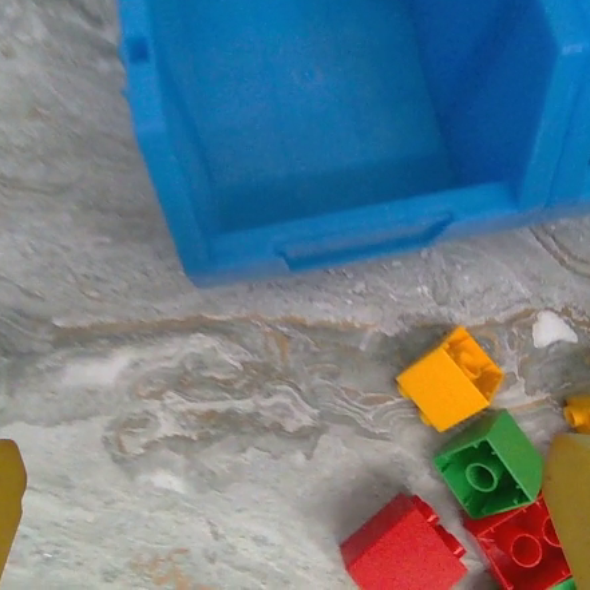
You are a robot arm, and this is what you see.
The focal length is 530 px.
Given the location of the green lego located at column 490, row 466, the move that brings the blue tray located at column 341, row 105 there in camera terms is 5.5 cm right, 17.5 cm down and 6.5 cm back.
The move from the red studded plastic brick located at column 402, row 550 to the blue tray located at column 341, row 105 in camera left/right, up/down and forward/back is 1.4 cm left, 20.4 cm up and 7.7 cm forward.
